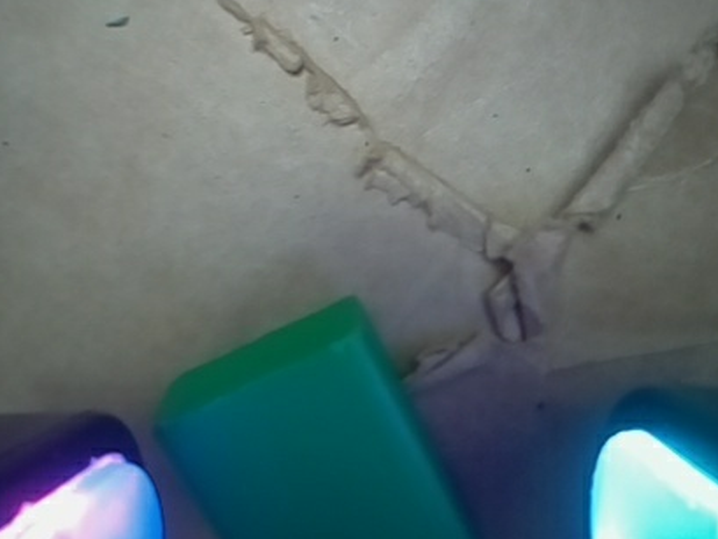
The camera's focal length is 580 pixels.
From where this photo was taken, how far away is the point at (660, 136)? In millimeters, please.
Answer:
The camera is 77mm from the point at (660, 136).
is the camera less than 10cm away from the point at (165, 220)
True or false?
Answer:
True
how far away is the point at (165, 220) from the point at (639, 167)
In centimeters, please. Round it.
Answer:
Just about 7cm.
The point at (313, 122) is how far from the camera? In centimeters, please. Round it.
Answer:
Somewhere near 8cm.
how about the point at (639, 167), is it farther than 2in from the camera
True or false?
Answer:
True
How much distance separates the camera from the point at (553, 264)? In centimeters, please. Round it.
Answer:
Roughly 8cm from the viewpoint.
